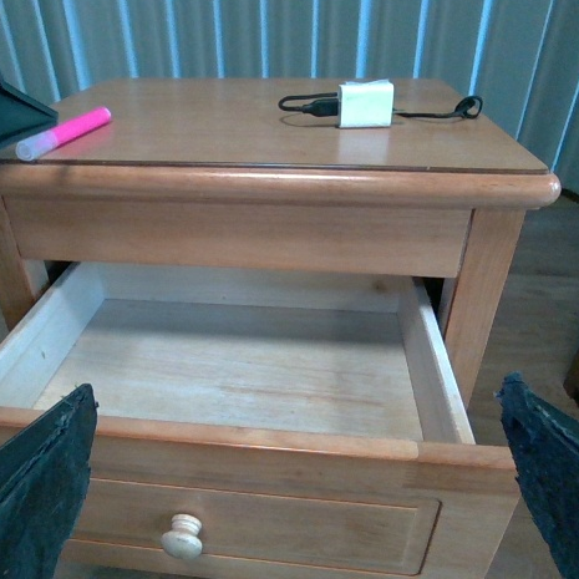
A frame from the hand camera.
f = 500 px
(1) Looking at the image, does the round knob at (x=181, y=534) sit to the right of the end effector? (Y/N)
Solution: N
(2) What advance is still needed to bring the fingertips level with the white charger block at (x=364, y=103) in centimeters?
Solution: approximately 39.9 centimetres
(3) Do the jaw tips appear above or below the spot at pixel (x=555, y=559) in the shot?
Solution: above
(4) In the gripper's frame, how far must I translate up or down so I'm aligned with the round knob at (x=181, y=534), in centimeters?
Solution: down: 20.6 centimetres
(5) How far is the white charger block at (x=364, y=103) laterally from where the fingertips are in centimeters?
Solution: right: 9.5 centimetres
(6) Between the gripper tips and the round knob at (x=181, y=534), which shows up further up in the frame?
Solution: the gripper tips
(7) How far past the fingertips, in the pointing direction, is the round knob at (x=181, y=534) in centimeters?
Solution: approximately 10.5 centimetres
